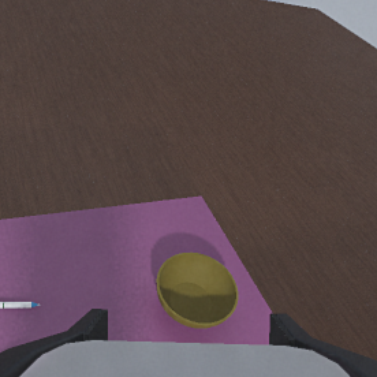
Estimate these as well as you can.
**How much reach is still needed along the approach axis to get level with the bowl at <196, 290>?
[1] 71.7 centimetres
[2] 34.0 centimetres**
2

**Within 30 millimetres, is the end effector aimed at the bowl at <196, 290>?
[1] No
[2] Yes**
1

